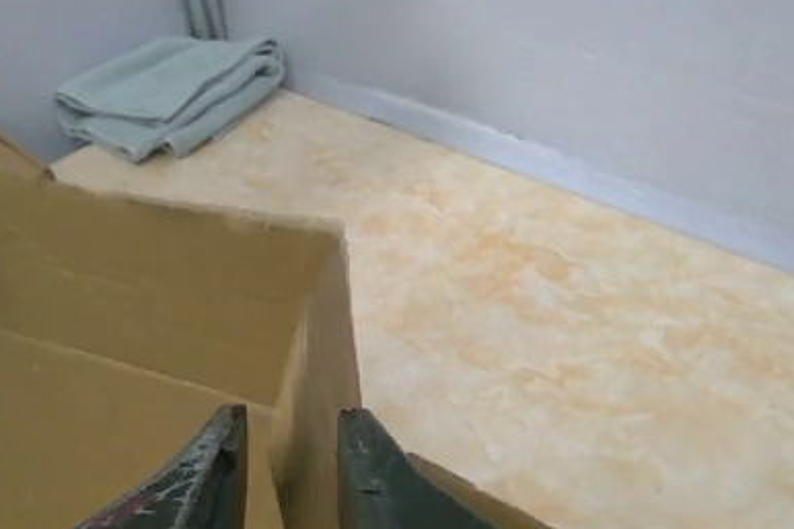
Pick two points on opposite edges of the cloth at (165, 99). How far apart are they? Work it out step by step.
Actual size ≈ 21.7 cm
Edge pixels: (79, 139), (278, 49)
Size in the image = √((278 − 79)² + (139 − 49)²) = 218 px
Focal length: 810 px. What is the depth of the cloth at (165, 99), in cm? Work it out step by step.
Distance = focal length × actual size / size in the image = 810 × 21.7 / 218 = 80.6 cm
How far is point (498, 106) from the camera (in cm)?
66.2
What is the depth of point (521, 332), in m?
0.500
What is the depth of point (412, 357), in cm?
50.0
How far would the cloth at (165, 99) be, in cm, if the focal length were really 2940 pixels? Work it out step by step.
Distance = focal length × actual size / size in the image = 2940 × 21.7 / 218 = 292.7 cm
